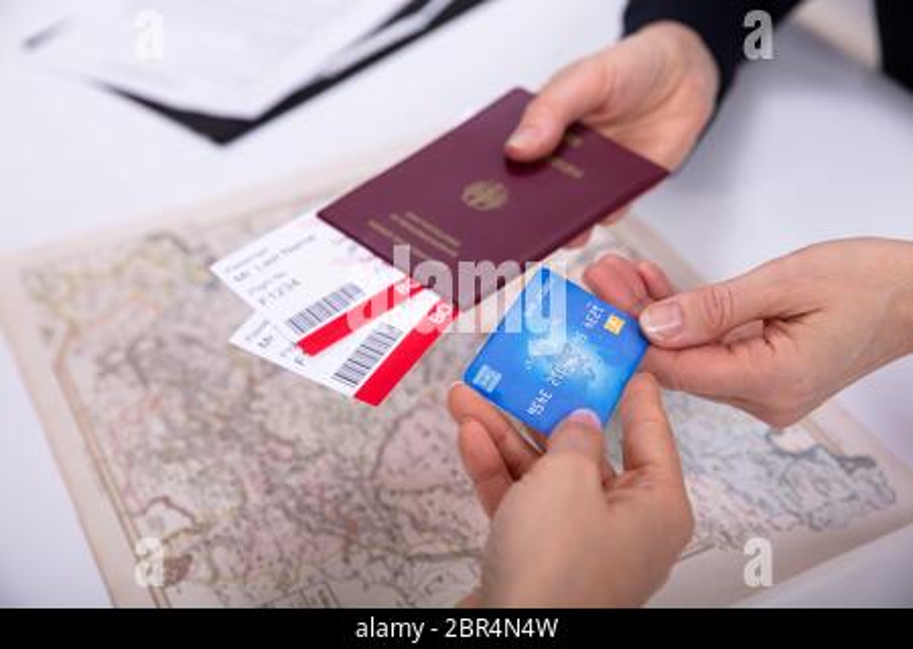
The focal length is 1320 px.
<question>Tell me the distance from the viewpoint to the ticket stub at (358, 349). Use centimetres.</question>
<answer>51.0 cm.</answer>
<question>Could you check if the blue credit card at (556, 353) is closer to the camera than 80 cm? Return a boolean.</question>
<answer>True</answer>
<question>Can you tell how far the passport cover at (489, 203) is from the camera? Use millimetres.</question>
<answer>568 mm.</answer>
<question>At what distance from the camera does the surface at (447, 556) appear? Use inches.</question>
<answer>20.8 in.</answer>
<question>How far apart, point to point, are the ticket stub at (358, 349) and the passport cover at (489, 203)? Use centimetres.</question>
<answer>10.0 cm.</answer>
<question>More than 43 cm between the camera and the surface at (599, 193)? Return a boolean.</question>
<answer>True</answer>
